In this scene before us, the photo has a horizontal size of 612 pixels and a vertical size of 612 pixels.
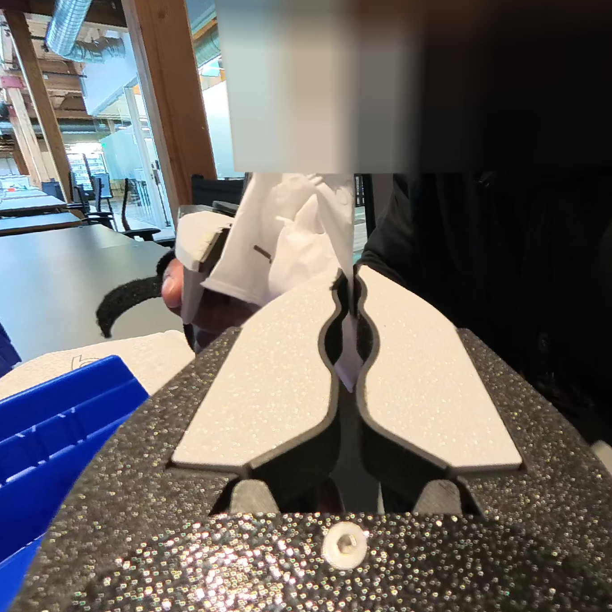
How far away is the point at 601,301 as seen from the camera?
0.255 m

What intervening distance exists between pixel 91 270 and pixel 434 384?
1310 millimetres

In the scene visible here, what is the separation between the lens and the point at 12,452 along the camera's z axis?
0.872ft

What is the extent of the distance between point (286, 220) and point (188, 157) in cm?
155.6

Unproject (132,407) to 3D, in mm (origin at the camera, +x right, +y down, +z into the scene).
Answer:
(-137, 82, 318)

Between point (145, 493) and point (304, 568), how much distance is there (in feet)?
0.098

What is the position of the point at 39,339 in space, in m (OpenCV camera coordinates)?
(-0.430, 0.052, 0.661)

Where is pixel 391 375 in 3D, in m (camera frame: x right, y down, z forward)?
(0.020, 0.015, 0.079)

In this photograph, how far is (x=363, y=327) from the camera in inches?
3.81

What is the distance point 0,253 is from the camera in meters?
1.688

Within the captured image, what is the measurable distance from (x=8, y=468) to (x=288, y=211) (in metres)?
0.266

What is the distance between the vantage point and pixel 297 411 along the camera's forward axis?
7.4cm

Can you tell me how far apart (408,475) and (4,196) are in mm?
6633

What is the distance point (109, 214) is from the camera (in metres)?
3.899

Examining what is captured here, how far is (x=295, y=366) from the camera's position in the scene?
0.276 feet

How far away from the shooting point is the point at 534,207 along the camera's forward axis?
28.7cm

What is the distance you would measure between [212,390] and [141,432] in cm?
1.4

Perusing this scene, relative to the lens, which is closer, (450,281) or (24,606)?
(24,606)

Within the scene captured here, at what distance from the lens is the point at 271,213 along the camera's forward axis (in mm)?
143

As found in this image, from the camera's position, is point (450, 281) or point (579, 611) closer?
point (579, 611)
